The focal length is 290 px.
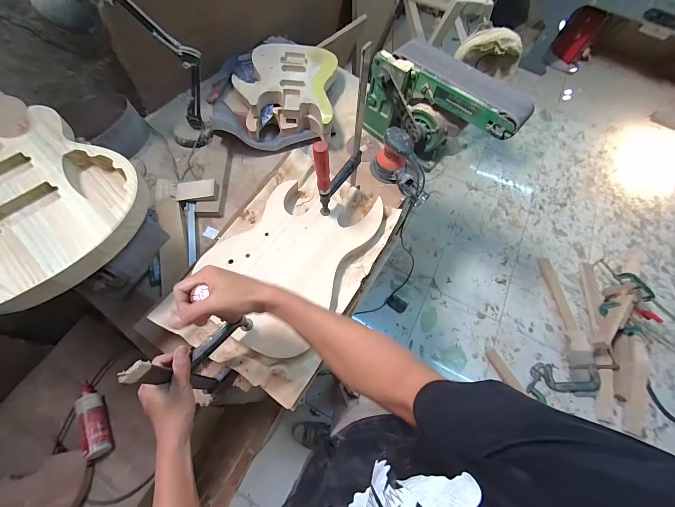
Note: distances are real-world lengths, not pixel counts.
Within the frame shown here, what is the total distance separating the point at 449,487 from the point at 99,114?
3.921 ft

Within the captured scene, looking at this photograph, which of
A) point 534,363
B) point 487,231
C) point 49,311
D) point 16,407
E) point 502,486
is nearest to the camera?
point 502,486

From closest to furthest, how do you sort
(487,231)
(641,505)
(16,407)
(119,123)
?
(641,505)
(119,123)
(16,407)
(487,231)

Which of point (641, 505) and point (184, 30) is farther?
point (184, 30)

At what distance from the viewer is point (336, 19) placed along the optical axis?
1664mm

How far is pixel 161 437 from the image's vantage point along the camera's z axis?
407mm

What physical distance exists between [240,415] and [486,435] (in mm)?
1218

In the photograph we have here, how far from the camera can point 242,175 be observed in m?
0.913

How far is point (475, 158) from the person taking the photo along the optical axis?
189.6cm

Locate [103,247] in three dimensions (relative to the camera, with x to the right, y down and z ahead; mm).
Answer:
(-383, -10, 467)

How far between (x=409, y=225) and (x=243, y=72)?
110.1cm

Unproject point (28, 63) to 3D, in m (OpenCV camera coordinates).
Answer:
(-0.821, -0.504, 0.760)

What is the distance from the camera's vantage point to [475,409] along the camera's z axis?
27.6 centimetres

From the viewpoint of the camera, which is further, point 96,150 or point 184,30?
point 184,30

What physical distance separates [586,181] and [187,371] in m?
2.485

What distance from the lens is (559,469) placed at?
0.179 metres

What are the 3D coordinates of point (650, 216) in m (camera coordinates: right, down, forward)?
(1.958, -0.230, 1.785)

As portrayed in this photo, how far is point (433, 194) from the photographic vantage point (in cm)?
177.6

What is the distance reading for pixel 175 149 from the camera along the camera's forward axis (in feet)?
3.081

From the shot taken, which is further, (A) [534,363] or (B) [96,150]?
(A) [534,363]

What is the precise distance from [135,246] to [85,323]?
0.838 metres

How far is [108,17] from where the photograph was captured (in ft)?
2.495

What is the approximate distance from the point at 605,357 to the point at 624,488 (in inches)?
68.16
